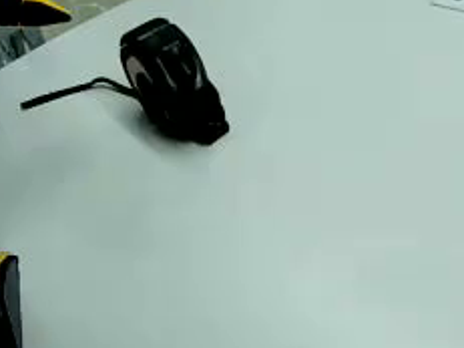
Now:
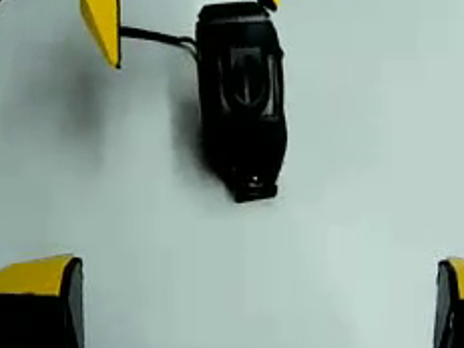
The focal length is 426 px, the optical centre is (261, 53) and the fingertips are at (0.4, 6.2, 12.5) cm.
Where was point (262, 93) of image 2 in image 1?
[192, 66]
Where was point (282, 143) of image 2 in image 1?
[216, 96]
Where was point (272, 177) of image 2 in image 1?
[222, 118]
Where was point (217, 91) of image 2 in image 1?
[164, 77]
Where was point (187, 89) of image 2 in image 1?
[128, 108]
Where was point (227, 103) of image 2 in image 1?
[174, 82]
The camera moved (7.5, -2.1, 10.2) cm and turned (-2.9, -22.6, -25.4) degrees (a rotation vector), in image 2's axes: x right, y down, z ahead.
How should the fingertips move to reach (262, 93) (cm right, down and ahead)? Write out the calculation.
Match in image 1: (192, 66)
Lens distortion: small
Without the rotation = (192, 66) rotated by (2.9, 22.6, 25.4) degrees = (363, 51)
Shift in x = 363 − 262 = 101 px
Pixels from centre = 363 − 261 = 102 px
Depth = (focal length × move right − pixels from centre × move ahead) / shift = (426 × 7.5 − 102 × 10.2) / 101 = (3195 − 1040.4) / 101 = 2154.6 / 101 = 21.3 cm
Right of the camera = (x − centre x) × depth / focal length = (262 − 261) × 21.3 / 426 = 0.1 cm
Down from the camera = (y − centre y) × depth / focal length = (93 − 53) × 21.3 / 426 = 2.0 cm
Offset = (right, down, depth) − fingertips = (0.1, 2.0, 21.3) − (0.4, 6.2, 12.5) = (-0.3, -4.2, 8.8) cm
Between the fingers? no
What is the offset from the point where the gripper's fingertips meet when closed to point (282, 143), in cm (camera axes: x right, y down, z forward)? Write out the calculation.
Match in image 1: (216, 96)
Lens distortion: small
Without the rotation = (216, 96) rotated by (2.9, 22.6, 25.4) degrees = (372, 89)
Shift in x = 372 − 282 = 90 px
Pixels from centre = 372 − 261 = 111 px
Depth = (focal length × move right − pixels from centre × move ahead) / shift = (426 × 7.5 − 111 × 10.2) / 90 = (3195 − 1132.2) / 90 = 2062.8 / 90 = 22.9 cm
Right of the camera = (x − centre x) × depth / focal length = (282 − 261) × 22.9 / 426 = 1.1 cm
Down from the camera = (y − centre y) × depth / focal length = (143 − 53) × 22.9 / 426 = 4.8 cm
Offset = (right, down, depth) − fingertips = (1.1, 4.8, 22.9) − (0.4, 6.2, 12.5) = (0.7, -1.4, 10.4) cm
Between the fingers? no
